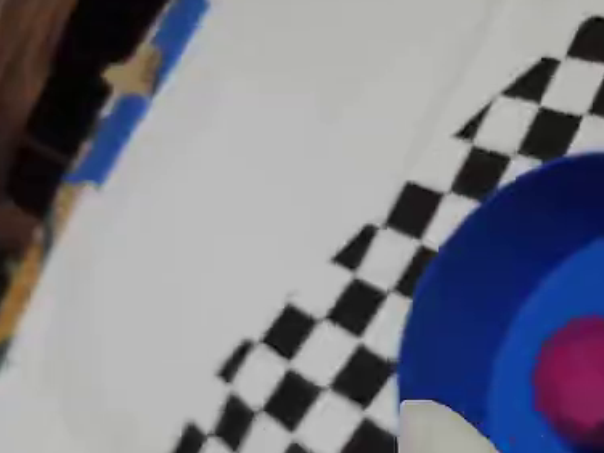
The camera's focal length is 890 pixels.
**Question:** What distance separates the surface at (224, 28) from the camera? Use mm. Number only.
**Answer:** 456

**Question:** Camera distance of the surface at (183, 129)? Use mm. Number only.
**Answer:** 438

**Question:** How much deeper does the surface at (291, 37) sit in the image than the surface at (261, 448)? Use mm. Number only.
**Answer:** 106

